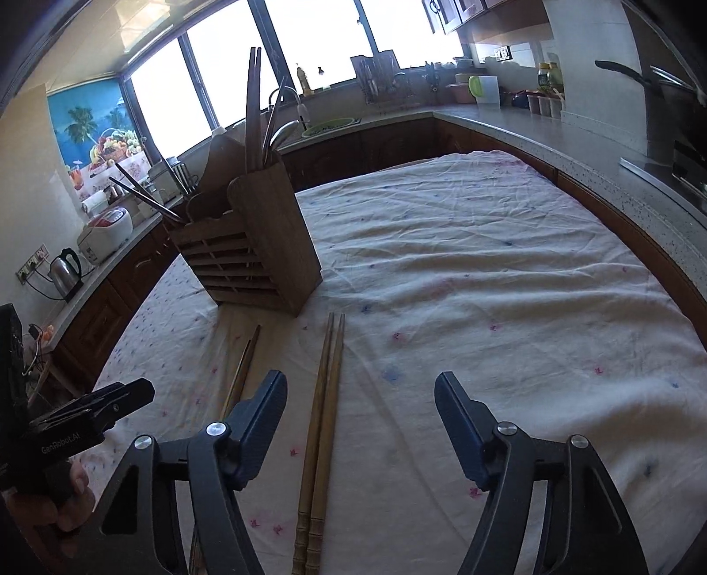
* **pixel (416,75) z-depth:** 1133 millimeters.
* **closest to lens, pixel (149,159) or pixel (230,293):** Pixel (230,293).
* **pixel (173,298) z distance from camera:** 380 millimeters.
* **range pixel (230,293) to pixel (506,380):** 280 millimeters.
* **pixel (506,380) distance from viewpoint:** 153 millimeters.
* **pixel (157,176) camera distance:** 1331 millimeters.
